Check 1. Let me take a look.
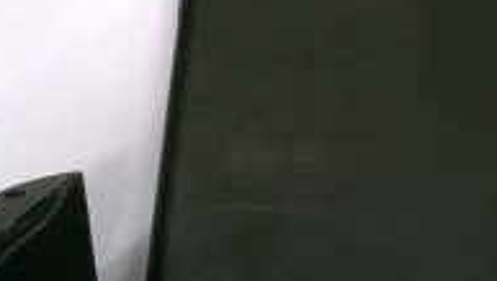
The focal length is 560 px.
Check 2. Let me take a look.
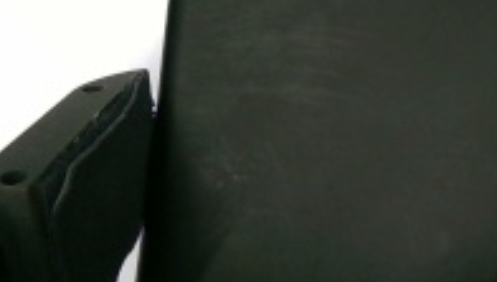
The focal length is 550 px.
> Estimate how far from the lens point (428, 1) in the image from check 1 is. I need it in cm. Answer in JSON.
{"result_cm": 11.0}
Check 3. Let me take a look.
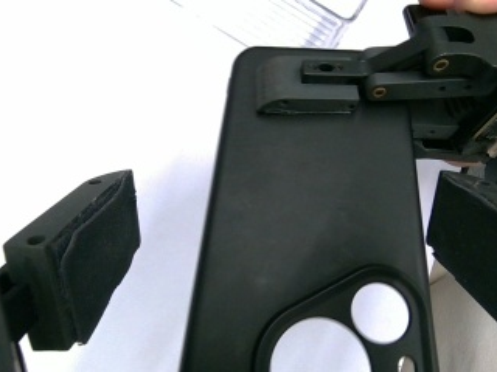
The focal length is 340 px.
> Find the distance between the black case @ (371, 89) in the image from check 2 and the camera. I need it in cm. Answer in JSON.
{"result_cm": 8.7}
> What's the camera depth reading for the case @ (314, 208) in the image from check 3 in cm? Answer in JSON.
{"result_cm": 11.6}
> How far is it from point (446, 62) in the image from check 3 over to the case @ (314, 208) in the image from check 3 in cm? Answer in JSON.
{"result_cm": 6.9}
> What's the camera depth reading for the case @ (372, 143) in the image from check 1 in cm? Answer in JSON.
{"result_cm": 10.0}
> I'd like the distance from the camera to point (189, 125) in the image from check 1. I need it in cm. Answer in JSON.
{"result_cm": 10.5}
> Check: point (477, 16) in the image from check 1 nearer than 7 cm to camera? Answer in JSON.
{"result": false}
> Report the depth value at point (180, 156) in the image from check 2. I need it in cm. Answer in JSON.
{"result_cm": 8.9}
